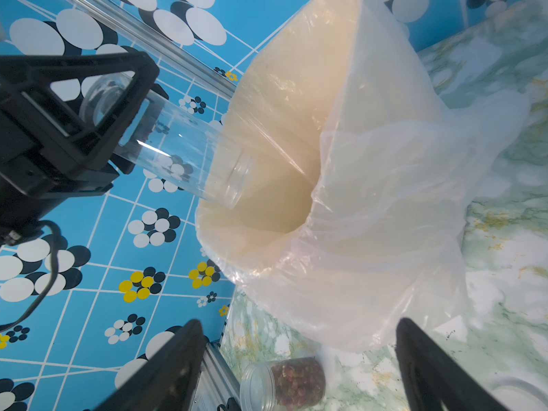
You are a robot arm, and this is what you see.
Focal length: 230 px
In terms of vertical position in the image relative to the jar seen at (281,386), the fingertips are further up.
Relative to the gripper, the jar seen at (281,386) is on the left.
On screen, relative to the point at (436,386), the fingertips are higher.
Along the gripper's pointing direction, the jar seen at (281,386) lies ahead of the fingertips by 0.121 m.
